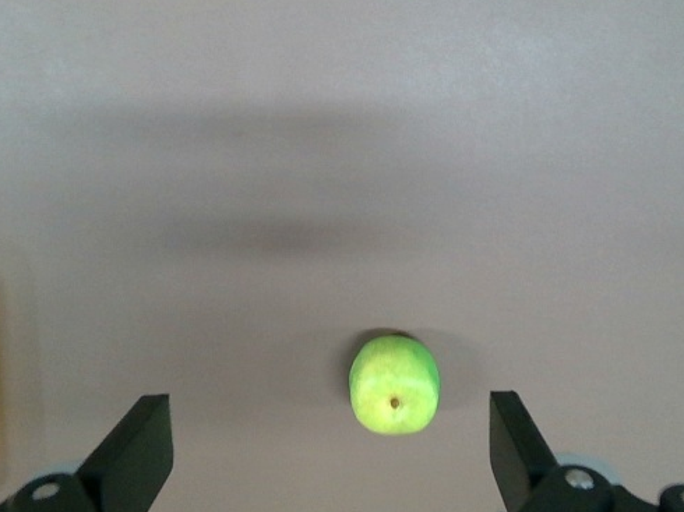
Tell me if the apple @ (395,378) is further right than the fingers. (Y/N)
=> Y
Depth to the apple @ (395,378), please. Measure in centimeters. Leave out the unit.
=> 44
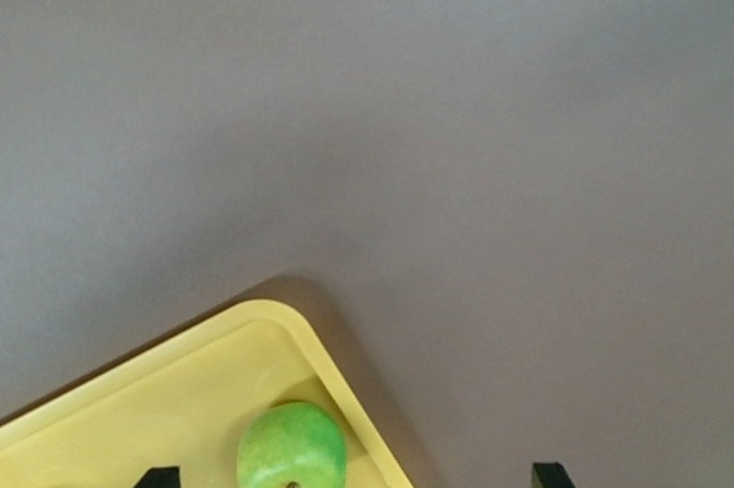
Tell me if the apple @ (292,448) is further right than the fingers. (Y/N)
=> N
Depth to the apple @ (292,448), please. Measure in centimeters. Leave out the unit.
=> 40
